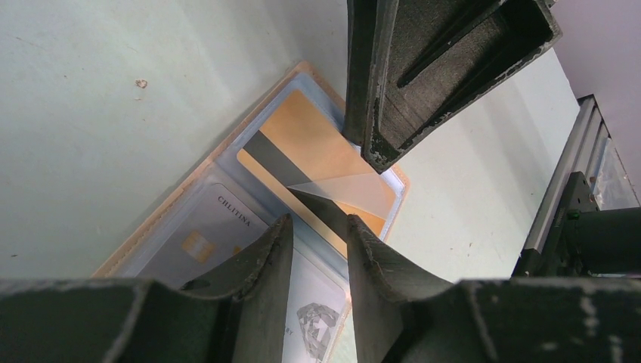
If the grey-white card at (204, 234) were moved to the opposite side of the gripper, would it then be to the left of the gripper from the camera's view? Answer: no
Suppose a cable pulls the metal rail at (567, 166) and the grey-white card at (204, 234) toward the lens at the same speed. Does the metal rail at (567, 166) arrive first? Answer: no
Horizontally speaking, is the grey-white card at (204, 234) between the metal rail at (567, 166) and the left edge of the image? Answer: yes
If I widen the canvas only on the side opposite where the metal rail at (567, 166) lies relative to the gripper, do I extend the left or right edge? Answer: left
Someone says the grey-white card at (204, 234) is farther from the camera than the metal rail at (567, 166). Are they right? Answer: no
